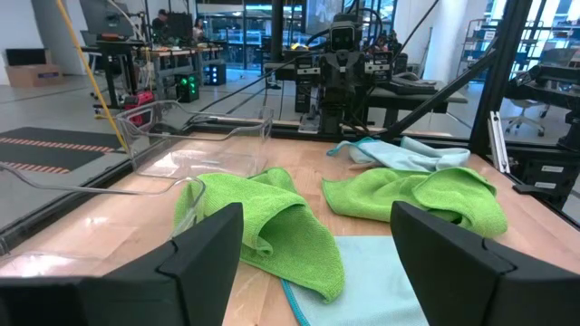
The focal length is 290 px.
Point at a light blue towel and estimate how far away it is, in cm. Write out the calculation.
Position in the image: (413, 157)
Endpoints: (338, 145), (467, 161)
Size in pixels = √((467 − 338)² + (161 − 145)²) = 130 px
Physical size ≈ 25.7 cm
Depth = focal length × physical size ÷ size in pixels = 290 × 25.7 ÷ 130 = 57.3 cm
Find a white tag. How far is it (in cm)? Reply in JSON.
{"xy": [546, 168], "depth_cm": 70.3}
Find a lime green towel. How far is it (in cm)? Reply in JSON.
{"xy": [451, 193], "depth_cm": 41.0}
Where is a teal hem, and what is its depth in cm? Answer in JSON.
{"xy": [291, 298], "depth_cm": 28.5}
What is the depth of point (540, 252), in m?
0.370
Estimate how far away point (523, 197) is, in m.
0.509
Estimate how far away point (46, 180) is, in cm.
237.6
